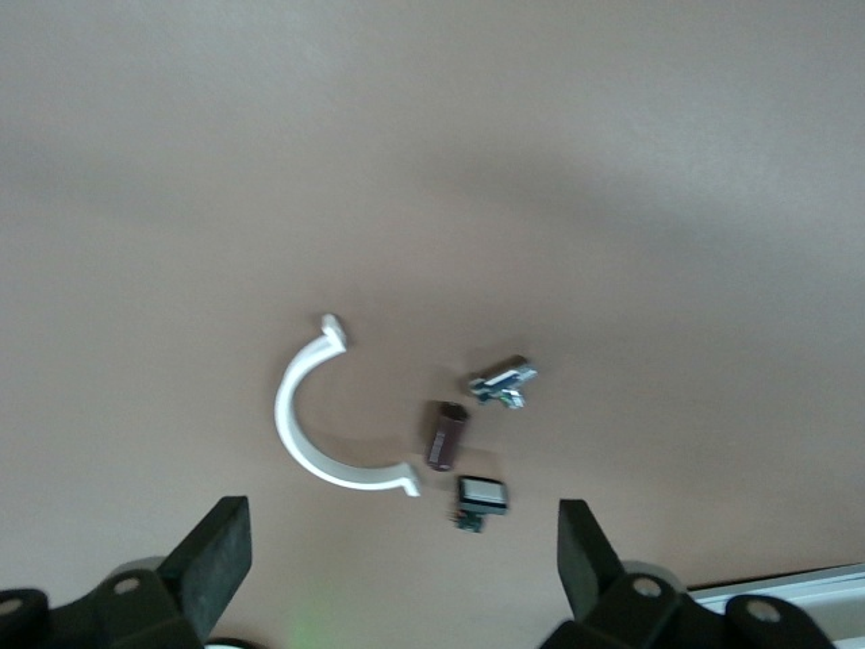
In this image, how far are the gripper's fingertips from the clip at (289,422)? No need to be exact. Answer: 34 centimetres
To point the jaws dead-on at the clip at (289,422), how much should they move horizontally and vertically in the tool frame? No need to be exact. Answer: left by 13 centimetres and down by 5 centimetres
